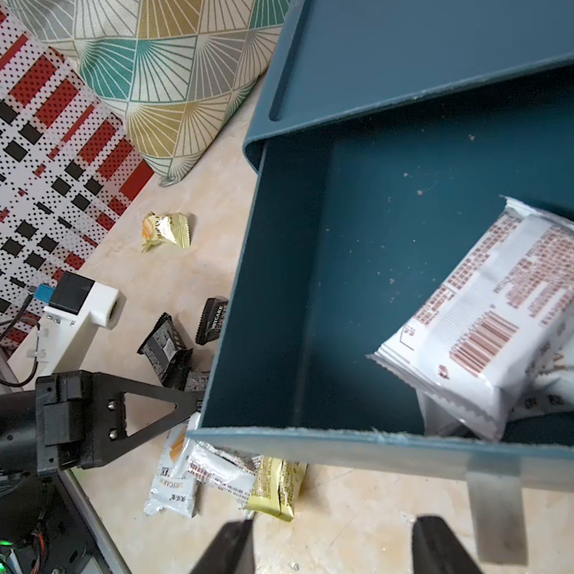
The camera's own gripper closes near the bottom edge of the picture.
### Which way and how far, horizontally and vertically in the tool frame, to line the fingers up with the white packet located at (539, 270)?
7.2 cm to the right; 4.2 cm up

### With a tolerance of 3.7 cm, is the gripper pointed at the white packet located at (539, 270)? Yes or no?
No

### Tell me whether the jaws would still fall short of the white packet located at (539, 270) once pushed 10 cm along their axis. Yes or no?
No

